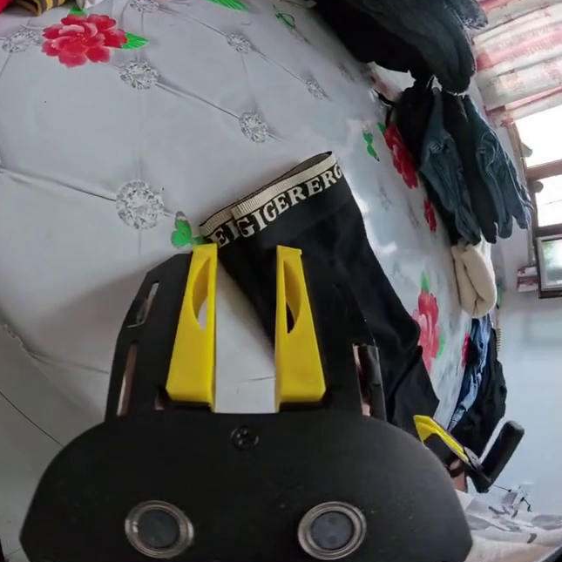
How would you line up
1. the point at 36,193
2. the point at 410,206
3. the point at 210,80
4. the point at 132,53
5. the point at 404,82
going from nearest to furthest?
the point at 36,193 → the point at 132,53 → the point at 210,80 → the point at 410,206 → the point at 404,82

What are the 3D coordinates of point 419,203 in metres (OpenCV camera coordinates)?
(0.300, -0.154, 0.463)

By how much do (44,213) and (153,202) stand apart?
0.247ft

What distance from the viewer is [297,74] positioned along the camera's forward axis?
0.248 m

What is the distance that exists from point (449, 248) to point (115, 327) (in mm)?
751

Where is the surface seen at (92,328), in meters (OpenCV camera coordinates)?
(-0.113, 0.033, 0.121)

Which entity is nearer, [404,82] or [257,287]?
[257,287]

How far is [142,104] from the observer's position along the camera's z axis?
5.40 inches

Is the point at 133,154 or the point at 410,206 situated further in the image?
the point at 410,206

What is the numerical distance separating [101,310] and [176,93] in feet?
0.598

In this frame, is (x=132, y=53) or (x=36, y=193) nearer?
(x=36, y=193)

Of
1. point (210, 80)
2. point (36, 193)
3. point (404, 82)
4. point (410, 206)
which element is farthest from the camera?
point (404, 82)

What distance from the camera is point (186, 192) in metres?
0.164

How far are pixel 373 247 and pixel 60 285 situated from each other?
0.340 m

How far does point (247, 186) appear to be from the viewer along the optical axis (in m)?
0.200

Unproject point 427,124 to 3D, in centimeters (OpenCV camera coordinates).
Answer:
(32.2, -31.3, 40.0)

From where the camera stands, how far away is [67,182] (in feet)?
0.354

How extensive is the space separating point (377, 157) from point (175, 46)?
13.22 inches

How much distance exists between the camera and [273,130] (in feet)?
0.722

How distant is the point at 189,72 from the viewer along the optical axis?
0.160 meters

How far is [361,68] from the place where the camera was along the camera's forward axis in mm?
374

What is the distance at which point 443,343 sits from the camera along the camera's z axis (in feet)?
1.792

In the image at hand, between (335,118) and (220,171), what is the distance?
0.217 m
